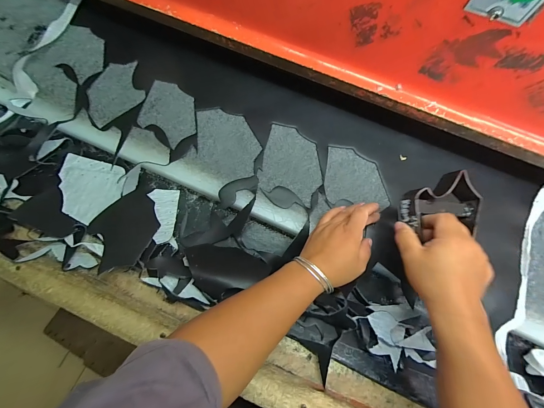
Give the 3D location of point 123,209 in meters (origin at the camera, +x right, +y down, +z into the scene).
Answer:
(-0.248, 0.009, 0.433)

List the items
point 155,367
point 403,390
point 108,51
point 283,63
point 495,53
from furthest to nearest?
point 108,51
point 283,63
point 403,390
point 495,53
point 155,367

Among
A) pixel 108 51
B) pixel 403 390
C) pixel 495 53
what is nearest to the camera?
pixel 495 53

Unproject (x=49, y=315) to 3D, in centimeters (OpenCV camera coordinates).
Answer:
(-99.9, 50.1, 116.5)

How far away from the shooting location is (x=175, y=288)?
376 millimetres

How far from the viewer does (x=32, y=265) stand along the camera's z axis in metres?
0.361

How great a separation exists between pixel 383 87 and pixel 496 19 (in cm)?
14.2

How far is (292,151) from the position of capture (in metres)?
0.448

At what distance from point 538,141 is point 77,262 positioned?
705mm

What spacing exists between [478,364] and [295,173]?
32.2 cm

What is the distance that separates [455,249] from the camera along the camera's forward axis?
29.0 centimetres

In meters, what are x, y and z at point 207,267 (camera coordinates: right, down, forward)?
(-0.104, 0.101, 0.414)

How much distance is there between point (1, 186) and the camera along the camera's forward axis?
435 millimetres

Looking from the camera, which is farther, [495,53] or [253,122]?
[253,122]

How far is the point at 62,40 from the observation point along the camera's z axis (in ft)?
1.622

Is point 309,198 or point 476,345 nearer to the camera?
point 476,345

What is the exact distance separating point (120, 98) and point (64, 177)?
0.166 meters

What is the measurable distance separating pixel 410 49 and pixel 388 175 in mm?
183

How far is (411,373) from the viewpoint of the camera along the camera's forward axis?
1.204 ft

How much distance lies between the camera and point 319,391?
0.341m

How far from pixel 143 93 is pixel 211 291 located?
37.2 cm

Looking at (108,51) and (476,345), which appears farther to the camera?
(108,51)

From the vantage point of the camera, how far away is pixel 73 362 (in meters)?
1.095
